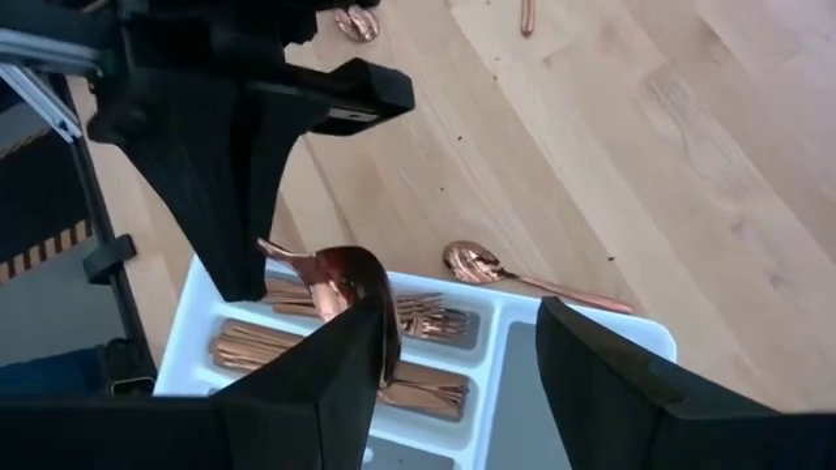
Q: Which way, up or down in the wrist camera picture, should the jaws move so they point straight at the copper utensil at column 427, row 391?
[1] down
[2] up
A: [1] down
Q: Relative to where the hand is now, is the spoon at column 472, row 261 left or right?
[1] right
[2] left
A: [1] right
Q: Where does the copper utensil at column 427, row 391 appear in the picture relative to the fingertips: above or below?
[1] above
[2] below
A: [2] below
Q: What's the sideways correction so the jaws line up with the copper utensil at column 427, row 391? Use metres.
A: 0.003 meters left.
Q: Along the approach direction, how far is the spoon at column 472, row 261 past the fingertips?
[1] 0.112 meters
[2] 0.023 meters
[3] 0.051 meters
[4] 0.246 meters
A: [4] 0.246 meters
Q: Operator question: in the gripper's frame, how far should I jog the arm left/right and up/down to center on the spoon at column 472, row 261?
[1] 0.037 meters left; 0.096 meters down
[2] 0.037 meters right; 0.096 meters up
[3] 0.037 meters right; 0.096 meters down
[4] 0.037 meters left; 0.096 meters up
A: [3] 0.037 meters right; 0.096 meters down
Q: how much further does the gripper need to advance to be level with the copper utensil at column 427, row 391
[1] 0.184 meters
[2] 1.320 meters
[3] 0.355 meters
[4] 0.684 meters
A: [1] 0.184 meters
